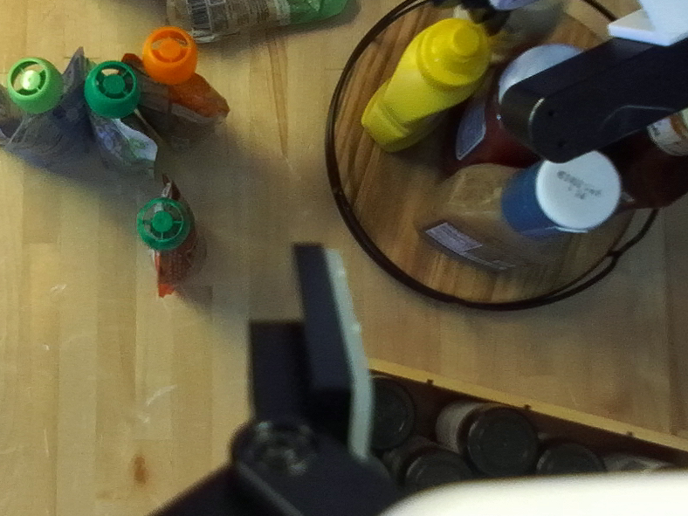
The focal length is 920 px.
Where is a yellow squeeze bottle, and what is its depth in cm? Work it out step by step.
Location: (443, 64)
Opposite edges: (400, 56), (450, 106)
Apparent size = √((450 - 400)² + (106 - 56)²) = 71 px
True size ≈ 4.2 cm
Depth = focal length × true size / apparent size = 920 × 4.2 / 71 = 54.4 cm
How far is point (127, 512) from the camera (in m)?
0.666
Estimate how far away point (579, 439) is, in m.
0.636
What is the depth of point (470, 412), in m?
0.585
